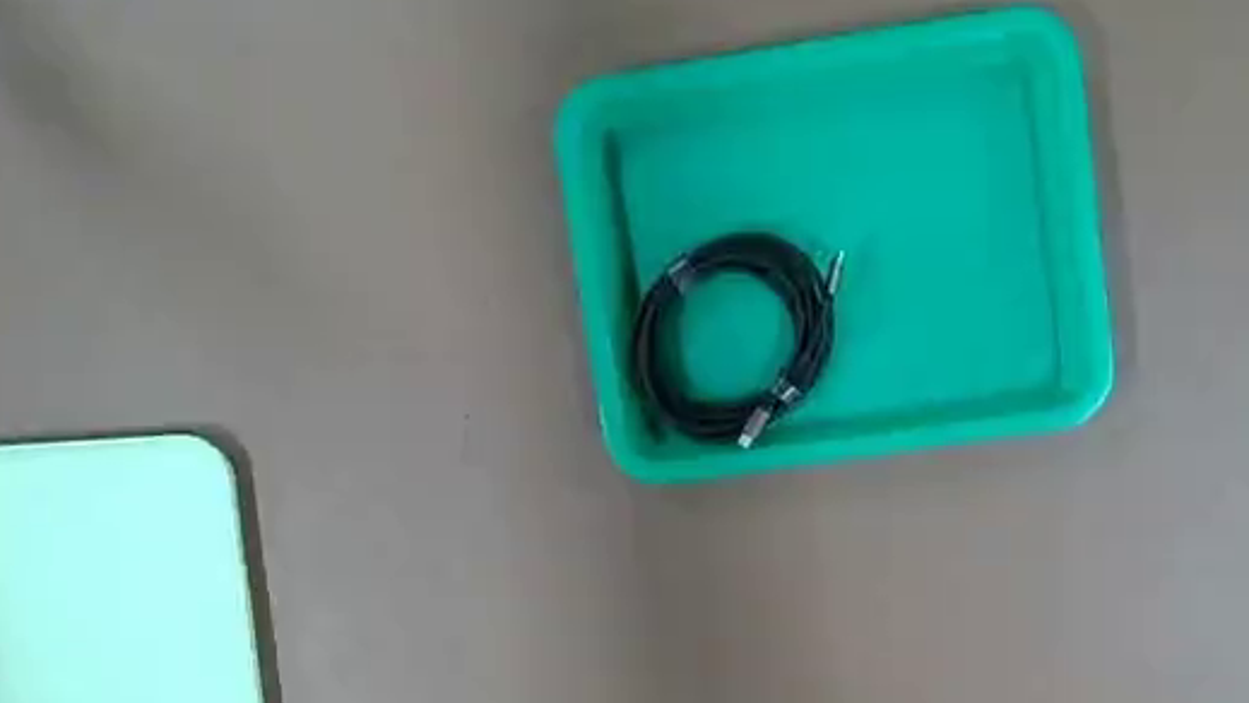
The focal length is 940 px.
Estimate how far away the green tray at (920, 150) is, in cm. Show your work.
Real size ≈ 33.2 cm
Opposite edges: (581, 284), (1096, 210)
Size in the image = √((1096 − 581)² + (284 − 210)²) = 520 px
Distance from the camera = focal length × real size ÷ size in the image = 940 × 33.2 ÷ 520 = 60.0 cm
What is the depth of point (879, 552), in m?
0.642
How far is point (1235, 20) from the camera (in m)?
0.584
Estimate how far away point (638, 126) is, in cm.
61.9
